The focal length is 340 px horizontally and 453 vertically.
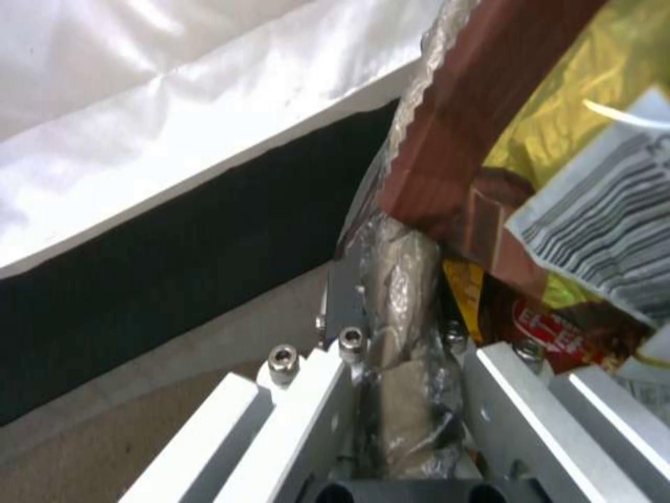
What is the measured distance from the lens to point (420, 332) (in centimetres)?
9.7

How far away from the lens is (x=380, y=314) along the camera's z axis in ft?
0.331

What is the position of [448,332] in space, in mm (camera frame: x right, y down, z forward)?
(36, 18, 105)

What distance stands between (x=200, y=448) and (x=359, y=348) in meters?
0.047

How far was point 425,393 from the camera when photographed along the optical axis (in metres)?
0.092

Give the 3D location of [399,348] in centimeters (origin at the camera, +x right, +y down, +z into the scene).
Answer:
(1.9, 2.0, 9.5)

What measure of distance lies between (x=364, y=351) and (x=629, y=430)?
0.202ft

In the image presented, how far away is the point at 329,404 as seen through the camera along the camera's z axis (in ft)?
0.271

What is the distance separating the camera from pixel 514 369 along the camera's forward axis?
0.085 metres

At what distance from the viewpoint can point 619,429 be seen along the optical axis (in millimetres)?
71

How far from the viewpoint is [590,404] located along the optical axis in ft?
0.254

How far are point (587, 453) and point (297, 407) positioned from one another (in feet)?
0.196

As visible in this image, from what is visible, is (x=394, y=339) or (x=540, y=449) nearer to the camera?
(x=540, y=449)

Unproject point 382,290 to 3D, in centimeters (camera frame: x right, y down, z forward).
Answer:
(1.5, 0.8, 10.3)

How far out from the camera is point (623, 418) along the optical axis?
0.072 metres

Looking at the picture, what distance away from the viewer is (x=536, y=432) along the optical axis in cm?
7.0

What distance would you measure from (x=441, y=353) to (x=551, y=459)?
1.37 inches

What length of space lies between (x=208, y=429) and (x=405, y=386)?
0.165ft
